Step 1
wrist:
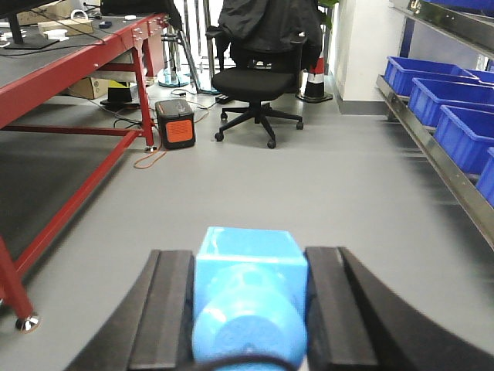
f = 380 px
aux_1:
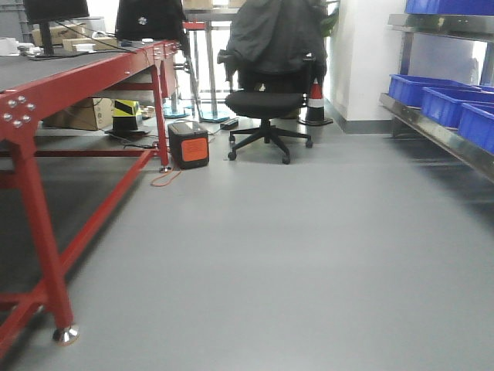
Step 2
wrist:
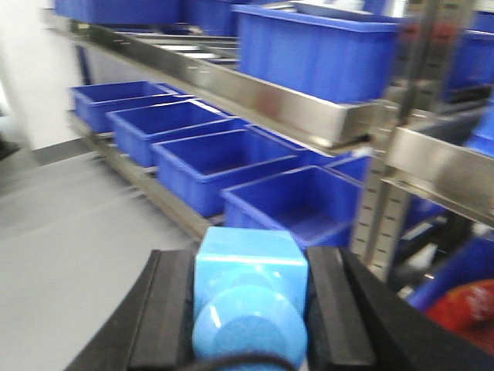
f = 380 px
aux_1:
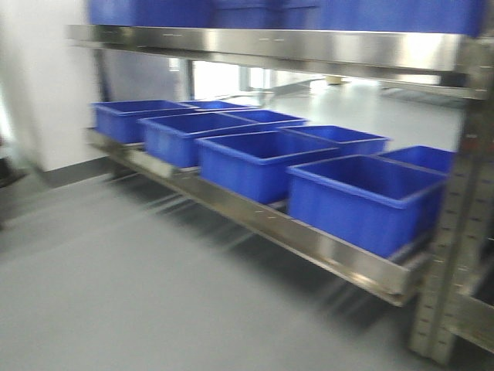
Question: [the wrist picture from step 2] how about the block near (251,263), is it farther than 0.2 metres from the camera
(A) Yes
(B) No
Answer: (B)

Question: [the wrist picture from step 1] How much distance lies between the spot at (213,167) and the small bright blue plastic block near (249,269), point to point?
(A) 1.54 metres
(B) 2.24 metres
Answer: (B)

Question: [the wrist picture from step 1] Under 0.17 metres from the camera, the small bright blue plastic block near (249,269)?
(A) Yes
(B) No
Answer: (A)

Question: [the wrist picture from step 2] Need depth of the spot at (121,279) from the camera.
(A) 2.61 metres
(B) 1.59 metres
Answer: (B)

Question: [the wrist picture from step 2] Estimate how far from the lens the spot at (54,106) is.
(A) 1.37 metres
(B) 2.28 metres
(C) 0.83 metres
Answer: (B)

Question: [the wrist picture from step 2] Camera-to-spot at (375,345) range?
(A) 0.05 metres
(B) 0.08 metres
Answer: (B)

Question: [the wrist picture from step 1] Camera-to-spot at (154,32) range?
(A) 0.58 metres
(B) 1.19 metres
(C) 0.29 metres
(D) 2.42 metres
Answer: (D)

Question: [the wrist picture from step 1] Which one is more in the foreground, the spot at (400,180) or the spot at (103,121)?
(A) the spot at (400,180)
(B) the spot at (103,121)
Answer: (A)

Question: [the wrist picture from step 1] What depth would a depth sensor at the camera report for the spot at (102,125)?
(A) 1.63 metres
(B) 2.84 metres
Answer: (B)

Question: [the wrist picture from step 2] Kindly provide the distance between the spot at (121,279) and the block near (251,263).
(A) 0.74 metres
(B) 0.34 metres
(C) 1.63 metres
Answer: (C)

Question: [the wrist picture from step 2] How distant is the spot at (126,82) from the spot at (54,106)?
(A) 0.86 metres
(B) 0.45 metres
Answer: (B)

